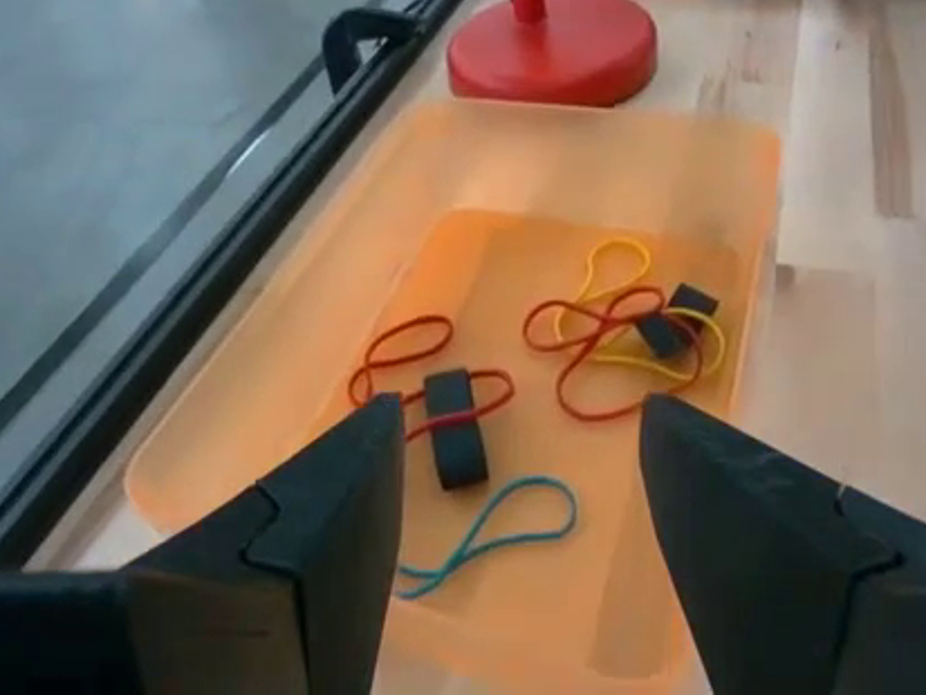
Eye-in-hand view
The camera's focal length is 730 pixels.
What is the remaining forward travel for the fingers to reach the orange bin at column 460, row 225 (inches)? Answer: 11.9 in or so.
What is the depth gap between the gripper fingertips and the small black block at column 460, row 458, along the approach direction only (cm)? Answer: Roughly 14.7 cm ahead of the tips.
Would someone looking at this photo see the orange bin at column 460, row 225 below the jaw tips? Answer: No.
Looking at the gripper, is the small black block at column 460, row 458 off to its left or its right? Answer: Left, as far as I can tell.
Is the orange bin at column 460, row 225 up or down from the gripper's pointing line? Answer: Go down.
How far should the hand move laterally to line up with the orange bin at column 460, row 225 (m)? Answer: Just about 0.011 m left.
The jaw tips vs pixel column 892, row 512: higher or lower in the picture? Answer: The jaw tips are higher in the picture.
